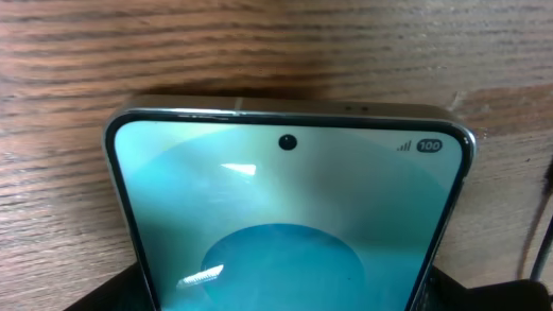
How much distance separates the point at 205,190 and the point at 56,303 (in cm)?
6.5

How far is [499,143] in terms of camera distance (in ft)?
0.37

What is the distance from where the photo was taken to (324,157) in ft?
0.21

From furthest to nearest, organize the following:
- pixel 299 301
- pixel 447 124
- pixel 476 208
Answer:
pixel 476 208 → pixel 299 301 → pixel 447 124

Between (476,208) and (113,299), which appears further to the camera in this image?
(476,208)

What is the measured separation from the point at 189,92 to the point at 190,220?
27 mm

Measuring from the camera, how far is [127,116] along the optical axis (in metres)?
0.06

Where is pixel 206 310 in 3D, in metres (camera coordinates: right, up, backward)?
(-0.018, -0.040, -0.089)

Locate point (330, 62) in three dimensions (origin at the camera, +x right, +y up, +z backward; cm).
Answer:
(1.2, 2.1, -7.7)

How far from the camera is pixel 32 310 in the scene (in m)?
0.10

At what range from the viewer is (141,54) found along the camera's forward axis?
0.07 metres

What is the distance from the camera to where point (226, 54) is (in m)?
0.07

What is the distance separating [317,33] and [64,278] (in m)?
0.09

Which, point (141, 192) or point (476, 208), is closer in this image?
point (141, 192)

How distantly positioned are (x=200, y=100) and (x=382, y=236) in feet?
0.15

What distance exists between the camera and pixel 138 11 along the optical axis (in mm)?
61

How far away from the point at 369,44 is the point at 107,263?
0.288ft

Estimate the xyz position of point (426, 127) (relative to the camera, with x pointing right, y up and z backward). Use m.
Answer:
(0.027, 0.005, -0.060)

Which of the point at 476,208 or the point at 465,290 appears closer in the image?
the point at 465,290

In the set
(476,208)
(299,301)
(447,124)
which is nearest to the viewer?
(447,124)

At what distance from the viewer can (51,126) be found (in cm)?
6.9

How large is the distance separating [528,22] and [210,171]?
8.9 centimetres

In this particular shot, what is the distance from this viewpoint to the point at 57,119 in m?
0.07
